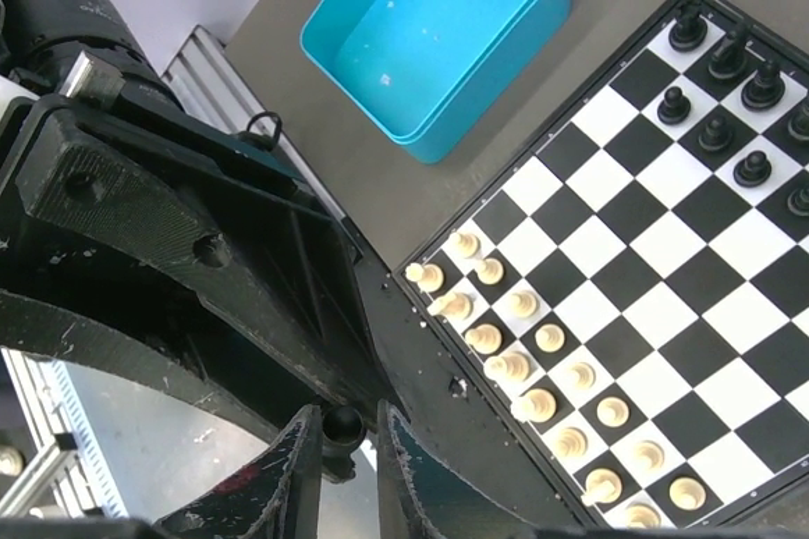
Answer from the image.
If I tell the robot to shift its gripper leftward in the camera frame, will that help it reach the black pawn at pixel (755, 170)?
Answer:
no
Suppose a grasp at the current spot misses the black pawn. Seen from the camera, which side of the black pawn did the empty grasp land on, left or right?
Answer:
left
